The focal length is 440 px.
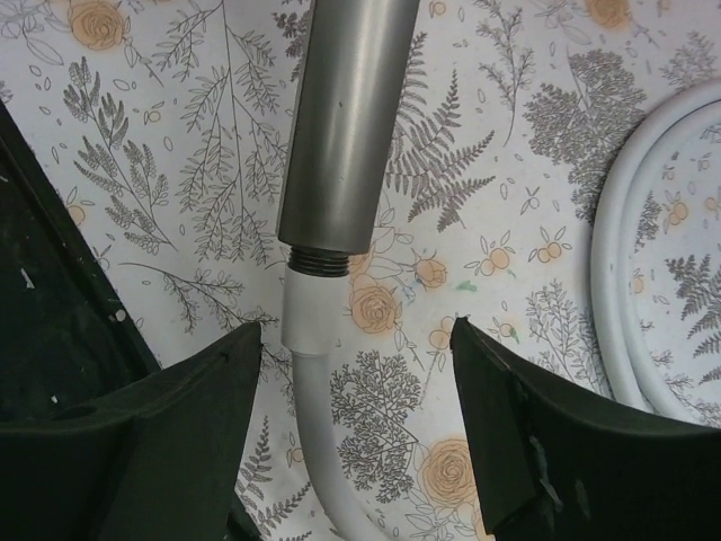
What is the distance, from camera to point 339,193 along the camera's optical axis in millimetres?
134

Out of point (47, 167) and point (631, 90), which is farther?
point (631, 90)

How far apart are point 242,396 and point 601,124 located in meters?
0.276

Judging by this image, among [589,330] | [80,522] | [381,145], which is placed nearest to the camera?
[80,522]

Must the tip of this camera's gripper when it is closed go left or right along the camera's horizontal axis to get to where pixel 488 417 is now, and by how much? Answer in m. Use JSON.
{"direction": "right", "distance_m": 0.032}

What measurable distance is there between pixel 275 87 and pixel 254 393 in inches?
7.14

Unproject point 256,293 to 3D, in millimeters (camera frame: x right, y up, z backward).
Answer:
(-57, -10, -242)

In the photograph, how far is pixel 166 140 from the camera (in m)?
0.238

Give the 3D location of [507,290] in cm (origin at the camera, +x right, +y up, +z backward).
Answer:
(8.8, -0.9, -26.6)

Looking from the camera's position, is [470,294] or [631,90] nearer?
[470,294]

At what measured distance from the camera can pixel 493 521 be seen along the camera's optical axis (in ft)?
0.340

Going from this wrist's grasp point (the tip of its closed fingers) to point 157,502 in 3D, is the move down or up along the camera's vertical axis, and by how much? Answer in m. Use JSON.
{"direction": "down", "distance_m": 0.019}

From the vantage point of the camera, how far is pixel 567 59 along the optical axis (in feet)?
0.915

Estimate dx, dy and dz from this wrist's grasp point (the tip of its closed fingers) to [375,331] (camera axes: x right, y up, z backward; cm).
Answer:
(1.0, -1.3, -10.3)

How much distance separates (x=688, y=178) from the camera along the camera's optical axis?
0.289m

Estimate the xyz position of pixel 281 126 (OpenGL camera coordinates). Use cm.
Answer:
(-4.5, 8.3, -24.8)

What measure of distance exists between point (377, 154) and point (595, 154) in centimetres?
20.5

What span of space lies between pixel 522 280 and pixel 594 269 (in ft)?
0.145

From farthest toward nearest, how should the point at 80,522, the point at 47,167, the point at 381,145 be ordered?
the point at 47,167 > the point at 381,145 > the point at 80,522

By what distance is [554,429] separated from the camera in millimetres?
72

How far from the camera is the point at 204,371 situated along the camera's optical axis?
0.324 feet

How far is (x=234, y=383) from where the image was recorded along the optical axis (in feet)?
0.387

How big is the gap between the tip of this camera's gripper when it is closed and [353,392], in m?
0.110

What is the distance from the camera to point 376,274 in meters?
0.254

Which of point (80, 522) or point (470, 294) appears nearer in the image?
point (80, 522)

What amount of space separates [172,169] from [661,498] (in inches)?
9.68

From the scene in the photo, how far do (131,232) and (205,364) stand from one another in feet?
0.530
